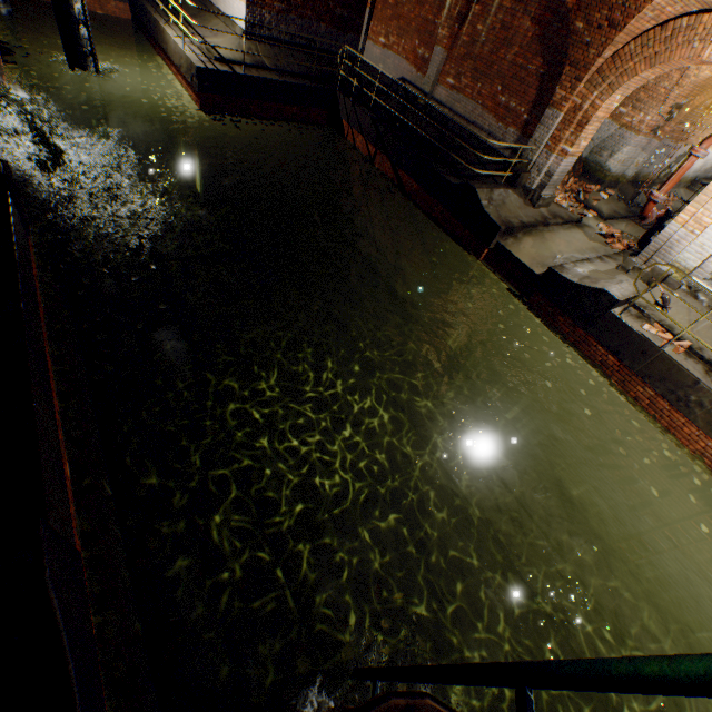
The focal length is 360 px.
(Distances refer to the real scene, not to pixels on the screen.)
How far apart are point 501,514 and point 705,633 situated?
15.0ft

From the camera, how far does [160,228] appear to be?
1328 cm

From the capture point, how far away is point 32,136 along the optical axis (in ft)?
41.0

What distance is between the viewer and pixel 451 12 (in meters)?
11.1

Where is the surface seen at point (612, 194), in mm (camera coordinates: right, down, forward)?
(9617, -6071, 13352)

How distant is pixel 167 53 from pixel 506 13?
11.6m

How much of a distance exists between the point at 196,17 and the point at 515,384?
1823 cm

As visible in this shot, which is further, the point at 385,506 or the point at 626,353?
the point at 385,506

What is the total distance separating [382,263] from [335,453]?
762 centimetres

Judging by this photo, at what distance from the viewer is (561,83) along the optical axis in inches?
363

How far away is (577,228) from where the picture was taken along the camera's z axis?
37.1 ft

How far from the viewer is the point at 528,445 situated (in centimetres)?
1027

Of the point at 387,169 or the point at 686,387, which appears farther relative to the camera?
the point at 387,169

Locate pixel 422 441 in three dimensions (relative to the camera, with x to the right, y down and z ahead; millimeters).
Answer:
(1954, 2512, 10508)

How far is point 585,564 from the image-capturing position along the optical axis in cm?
891

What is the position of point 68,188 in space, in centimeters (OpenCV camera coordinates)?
(-1028, -599, 1273)

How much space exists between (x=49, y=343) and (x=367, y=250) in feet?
36.8

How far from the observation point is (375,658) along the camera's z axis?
705cm

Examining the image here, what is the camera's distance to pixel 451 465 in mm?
10094

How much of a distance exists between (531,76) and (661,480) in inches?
431

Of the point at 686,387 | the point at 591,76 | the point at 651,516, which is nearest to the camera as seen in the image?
the point at 686,387

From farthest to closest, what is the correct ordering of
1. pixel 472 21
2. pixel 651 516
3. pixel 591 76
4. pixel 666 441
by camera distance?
pixel 472 21, pixel 591 76, pixel 651 516, pixel 666 441

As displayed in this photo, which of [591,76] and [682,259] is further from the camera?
[591,76]
